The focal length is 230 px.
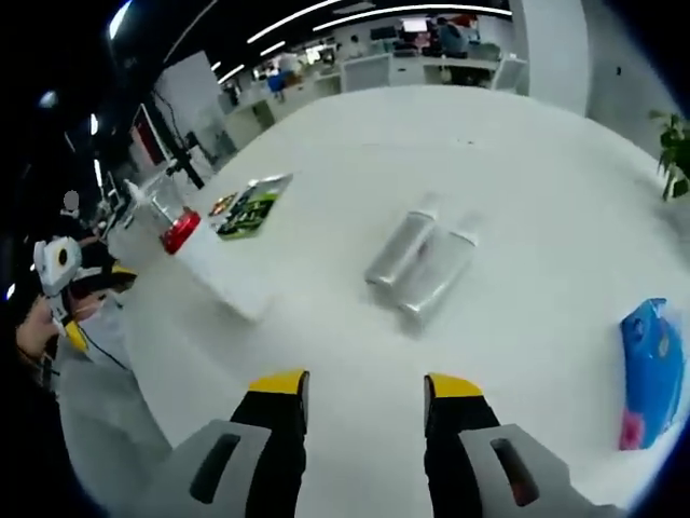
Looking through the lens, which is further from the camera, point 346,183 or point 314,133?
point 314,133

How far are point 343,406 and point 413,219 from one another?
171mm

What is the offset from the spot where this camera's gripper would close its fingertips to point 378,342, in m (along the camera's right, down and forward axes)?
(0.005, 0.004, 0.050)

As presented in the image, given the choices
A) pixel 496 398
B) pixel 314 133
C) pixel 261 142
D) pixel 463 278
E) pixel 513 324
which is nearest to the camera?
pixel 496 398

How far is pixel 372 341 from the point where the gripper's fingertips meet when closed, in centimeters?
5.2

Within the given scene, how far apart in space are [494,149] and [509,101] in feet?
1.417

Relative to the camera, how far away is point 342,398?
0.516 ft

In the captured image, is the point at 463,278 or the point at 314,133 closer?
the point at 463,278

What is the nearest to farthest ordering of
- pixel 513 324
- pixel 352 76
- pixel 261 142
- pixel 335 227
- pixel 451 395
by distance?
pixel 451 395, pixel 513 324, pixel 335 227, pixel 261 142, pixel 352 76

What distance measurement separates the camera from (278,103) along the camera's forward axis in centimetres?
215.8

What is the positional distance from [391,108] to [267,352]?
0.629 meters

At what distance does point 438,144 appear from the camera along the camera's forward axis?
33.3 centimetres

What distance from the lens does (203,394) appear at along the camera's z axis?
0.180 m

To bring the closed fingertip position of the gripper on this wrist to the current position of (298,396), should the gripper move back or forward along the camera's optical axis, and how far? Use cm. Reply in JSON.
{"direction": "back", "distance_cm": 4.9}

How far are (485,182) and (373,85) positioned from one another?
168.5 cm

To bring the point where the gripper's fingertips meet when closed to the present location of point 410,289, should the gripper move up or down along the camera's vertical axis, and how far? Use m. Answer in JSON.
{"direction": "up", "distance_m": 0.040}

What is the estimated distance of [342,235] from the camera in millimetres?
256

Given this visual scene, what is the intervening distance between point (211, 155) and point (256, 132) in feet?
3.542

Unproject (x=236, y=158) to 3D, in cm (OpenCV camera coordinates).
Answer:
(-40.3, -36.7, 60.8)

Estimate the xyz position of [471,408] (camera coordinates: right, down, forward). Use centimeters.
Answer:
(4.2, 5.2, 6.6)

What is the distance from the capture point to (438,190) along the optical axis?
0.262 metres

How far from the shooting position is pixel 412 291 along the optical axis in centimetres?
16.7

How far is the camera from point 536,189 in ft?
0.743

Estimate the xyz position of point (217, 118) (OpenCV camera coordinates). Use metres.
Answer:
(-2.478, -2.647, 2.743)

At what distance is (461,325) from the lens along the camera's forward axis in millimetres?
167

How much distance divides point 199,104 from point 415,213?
4616 mm

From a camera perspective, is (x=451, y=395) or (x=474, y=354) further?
(x=474, y=354)
